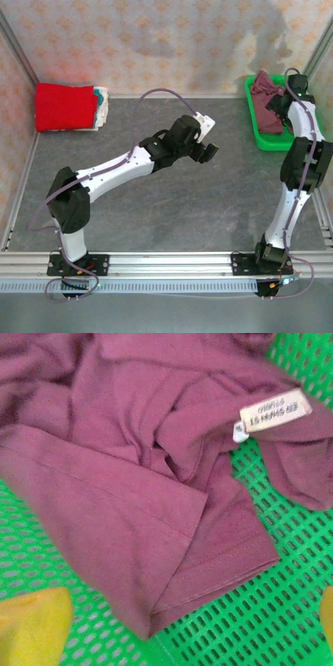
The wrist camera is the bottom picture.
- I want to know the distance between the gripper fingertips and the maroon t-shirt seen at x=143, y=472. Tell me briefly.
- 119 millimetres away.
- I want to know the distance between the gripper fingertips and the white neck label seen at x=274, y=410. Tell me briefly.
- 122 millimetres away.
